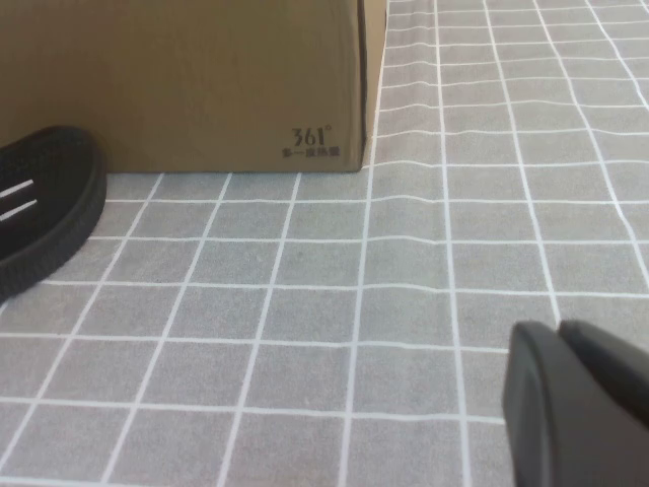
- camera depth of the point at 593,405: 0.074 m
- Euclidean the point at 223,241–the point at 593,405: 0.306 m
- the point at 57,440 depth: 0.269 m
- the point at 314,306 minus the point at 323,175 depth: -0.090 m
